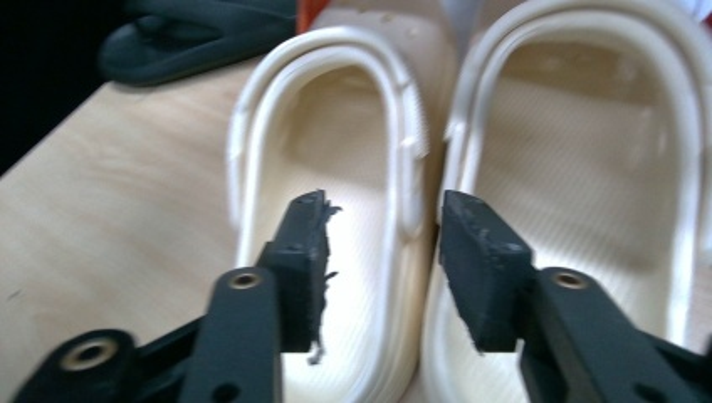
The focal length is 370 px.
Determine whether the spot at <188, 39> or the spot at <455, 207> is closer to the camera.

the spot at <455, 207>

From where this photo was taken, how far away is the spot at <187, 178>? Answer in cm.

28.7 cm

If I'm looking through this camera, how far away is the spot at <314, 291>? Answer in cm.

7.9 cm

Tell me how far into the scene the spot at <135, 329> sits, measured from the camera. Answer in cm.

22.8 cm

